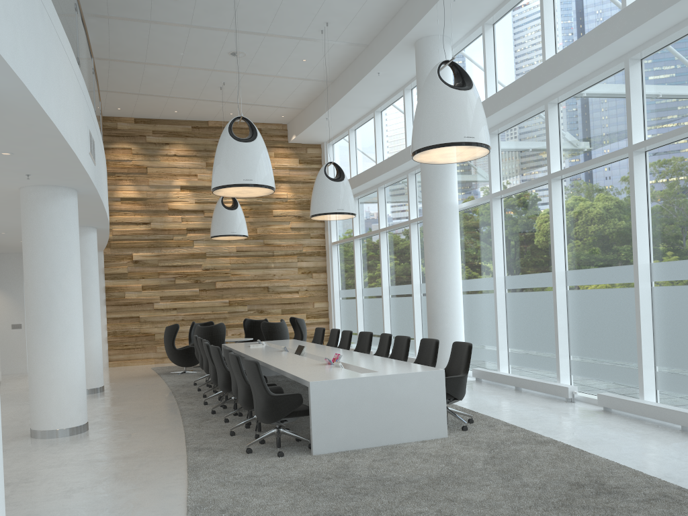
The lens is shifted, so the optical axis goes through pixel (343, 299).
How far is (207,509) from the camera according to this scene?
446 centimetres

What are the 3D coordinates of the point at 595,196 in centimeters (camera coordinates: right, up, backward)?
(334, 136, -790)

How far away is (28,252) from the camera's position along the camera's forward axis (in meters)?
7.31

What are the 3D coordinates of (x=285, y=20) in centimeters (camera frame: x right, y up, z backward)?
(-108, 512, -1095)

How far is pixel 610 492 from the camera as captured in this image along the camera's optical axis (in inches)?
174

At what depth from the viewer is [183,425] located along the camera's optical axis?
766 centimetres

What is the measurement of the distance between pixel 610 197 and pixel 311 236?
1085cm

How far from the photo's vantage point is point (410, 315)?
13.6 m

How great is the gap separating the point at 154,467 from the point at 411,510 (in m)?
2.75

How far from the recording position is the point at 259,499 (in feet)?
15.2

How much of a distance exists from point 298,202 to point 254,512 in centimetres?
1382

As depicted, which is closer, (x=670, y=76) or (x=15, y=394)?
(x=670, y=76)

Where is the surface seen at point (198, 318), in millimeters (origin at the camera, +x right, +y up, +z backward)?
(-4037, -523, -16537)

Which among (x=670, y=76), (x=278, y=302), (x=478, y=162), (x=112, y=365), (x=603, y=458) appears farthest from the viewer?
(x=278, y=302)

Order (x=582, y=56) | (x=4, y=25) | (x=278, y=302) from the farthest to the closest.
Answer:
(x=278, y=302) → (x=582, y=56) → (x=4, y=25)

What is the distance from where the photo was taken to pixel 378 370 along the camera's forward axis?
21.5ft

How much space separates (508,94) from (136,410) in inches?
287

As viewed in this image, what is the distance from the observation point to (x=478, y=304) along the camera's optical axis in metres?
10.9

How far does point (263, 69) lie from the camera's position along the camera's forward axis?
1321 centimetres

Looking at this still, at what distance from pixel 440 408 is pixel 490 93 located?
612 centimetres

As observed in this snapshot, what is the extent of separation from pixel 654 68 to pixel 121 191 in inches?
522

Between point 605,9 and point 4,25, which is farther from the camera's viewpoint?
point 605,9

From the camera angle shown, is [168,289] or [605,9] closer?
[605,9]
